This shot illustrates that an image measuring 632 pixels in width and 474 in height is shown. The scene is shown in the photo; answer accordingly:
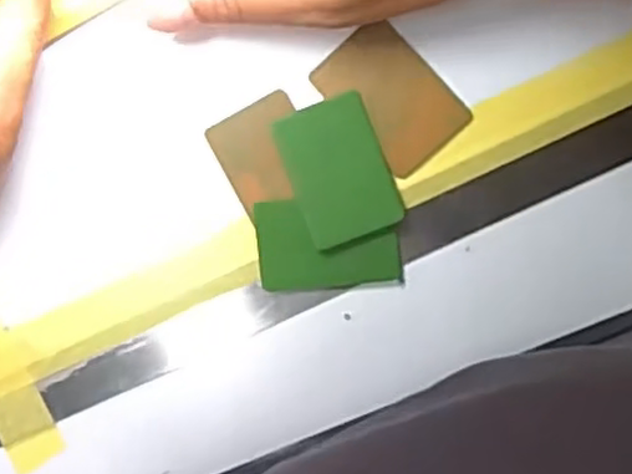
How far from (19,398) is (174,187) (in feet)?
0.353

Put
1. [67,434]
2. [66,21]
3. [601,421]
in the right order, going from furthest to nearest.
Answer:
1. [67,434]
2. [66,21]
3. [601,421]

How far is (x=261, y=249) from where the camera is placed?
1.035ft

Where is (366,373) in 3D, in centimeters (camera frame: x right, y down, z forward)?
(1.8, 5.2, 32.6)

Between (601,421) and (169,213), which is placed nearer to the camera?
(601,421)

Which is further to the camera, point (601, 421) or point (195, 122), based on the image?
point (195, 122)

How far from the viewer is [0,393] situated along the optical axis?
0.324m

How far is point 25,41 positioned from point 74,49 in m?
0.048

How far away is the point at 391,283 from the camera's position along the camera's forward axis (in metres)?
0.321

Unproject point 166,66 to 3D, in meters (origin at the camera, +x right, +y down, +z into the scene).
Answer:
(-0.057, -0.065, 0.306)

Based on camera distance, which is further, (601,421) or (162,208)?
(162,208)

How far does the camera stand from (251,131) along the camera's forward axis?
310mm

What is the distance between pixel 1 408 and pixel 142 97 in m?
0.139

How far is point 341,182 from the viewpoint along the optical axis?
12.24 inches

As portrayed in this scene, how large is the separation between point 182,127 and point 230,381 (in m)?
0.100

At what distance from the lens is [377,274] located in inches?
12.57

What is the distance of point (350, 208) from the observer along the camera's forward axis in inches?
12.30

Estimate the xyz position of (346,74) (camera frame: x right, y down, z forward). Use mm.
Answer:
(11, -61, 308)

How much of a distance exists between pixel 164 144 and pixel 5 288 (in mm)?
87

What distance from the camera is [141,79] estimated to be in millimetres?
307

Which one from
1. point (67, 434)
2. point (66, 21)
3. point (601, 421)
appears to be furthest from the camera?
point (67, 434)

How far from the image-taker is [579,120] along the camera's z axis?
31.5cm

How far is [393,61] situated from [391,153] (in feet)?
0.111
